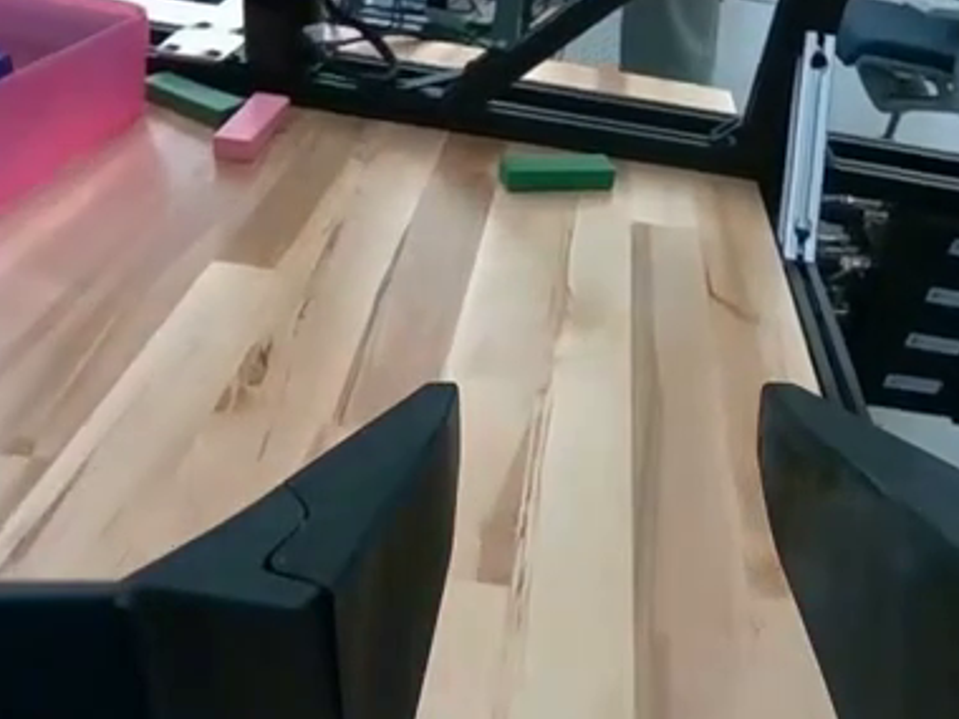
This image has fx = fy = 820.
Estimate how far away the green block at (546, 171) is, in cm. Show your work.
Actual size ≈ 7.6 cm
Endpoints: (500, 171), (614, 171)
Size in pixels = 614 - 500 = 114 px
Distance from the camera = focal length · actual size / size in pixels = 820 · 7.6 / 114 = 54.7 cm
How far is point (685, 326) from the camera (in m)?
0.439
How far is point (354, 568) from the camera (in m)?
0.063
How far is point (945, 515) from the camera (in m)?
0.070
